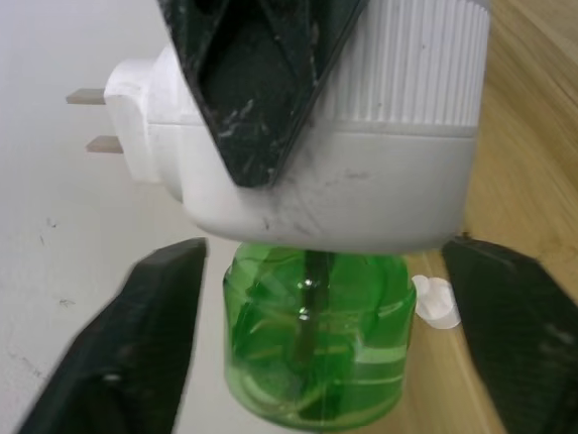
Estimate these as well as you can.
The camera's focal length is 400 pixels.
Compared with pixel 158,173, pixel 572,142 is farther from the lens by 15.9 centimetres.
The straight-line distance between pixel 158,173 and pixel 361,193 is 4.1 centimetres.
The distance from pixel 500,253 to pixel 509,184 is 19.6 centimetres.
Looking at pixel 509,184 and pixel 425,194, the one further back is pixel 509,184.
